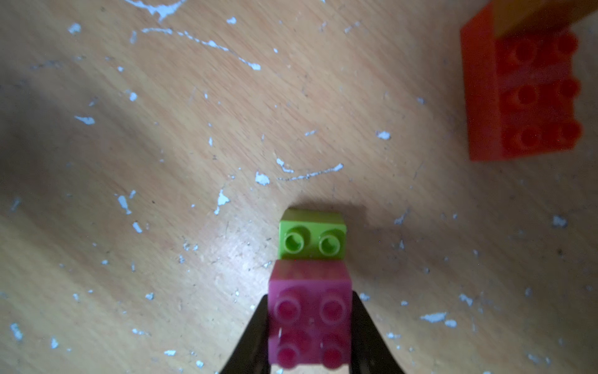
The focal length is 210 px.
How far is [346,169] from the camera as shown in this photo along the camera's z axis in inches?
4.55

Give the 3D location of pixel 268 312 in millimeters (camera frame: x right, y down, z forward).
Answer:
(-12, 43, 77)

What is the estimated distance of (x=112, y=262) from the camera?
12.6 centimetres

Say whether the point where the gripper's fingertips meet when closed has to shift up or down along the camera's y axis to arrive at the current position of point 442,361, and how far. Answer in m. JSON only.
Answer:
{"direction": "down", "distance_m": 0.045}

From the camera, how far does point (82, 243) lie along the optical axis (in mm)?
126

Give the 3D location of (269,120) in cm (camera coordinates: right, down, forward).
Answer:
(-1.7, -3.3, 11.5)

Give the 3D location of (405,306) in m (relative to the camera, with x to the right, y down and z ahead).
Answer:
(0.060, 0.065, 0.120)

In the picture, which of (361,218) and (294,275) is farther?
(361,218)

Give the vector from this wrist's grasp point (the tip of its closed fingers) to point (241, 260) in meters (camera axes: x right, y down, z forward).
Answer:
(-0.036, -0.010, 0.027)

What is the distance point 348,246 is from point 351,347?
0.187ft

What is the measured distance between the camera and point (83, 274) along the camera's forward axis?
0.128m

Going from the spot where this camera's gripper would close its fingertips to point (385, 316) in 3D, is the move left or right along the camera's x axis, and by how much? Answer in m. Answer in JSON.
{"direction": "right", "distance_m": 0.048}

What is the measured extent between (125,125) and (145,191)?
3.6cm

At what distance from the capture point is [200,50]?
0.113 m

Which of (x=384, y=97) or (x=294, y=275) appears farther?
(x=384, y=97)

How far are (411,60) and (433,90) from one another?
0.73 inches

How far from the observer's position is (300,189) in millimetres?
117

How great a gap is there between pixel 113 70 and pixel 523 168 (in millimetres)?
229

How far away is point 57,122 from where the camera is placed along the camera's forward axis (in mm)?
120

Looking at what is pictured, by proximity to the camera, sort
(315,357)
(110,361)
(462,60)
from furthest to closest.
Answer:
(110,361) → (462,60) → (315,357)

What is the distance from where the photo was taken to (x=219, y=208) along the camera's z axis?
120 millimetres

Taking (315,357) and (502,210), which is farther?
(502,210)

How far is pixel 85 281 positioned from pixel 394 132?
0.658 ft

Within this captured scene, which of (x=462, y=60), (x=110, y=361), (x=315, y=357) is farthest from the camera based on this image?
(x=110, y=361)

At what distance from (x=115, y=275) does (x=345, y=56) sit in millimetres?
179

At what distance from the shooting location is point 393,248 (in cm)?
11.8

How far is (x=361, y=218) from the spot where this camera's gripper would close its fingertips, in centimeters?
5.2
